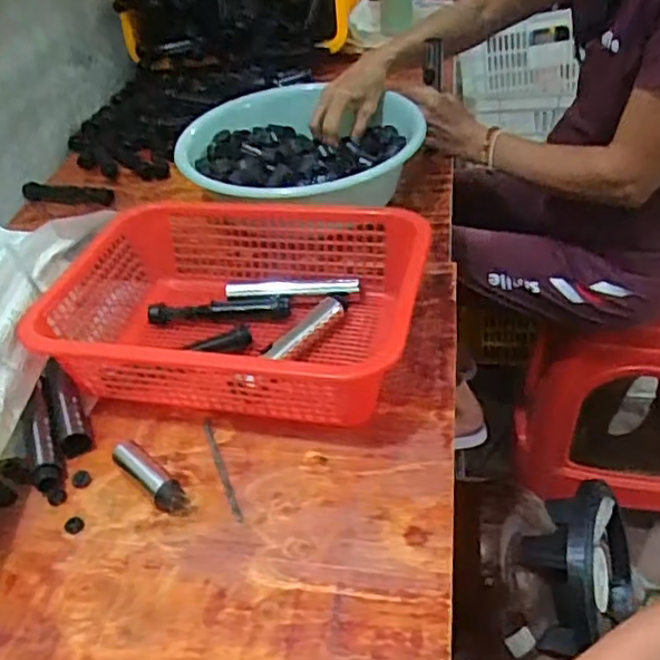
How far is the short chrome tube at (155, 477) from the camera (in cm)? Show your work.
Edges: (119, 442), (182, 511)
Real span ≈ 7.6 cm
Span in the image = √((182 - 119)² + (511 - 442)²) = 93 px
Focal length ≈ 690 px
Depth = focal length · real span / span in the image = 690 · 7.6 / 93 = 56.4 cm
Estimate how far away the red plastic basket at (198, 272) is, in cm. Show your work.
Edges: (30, 306), (404, 350)
Real span ≈ 35.9 cm
Span in the image = √((404 - 30)² + (350 - 306)²) = 377 px
Depth = focal length · real span / span in the image = 690 · 35.9 / 377 = 65.7 cm
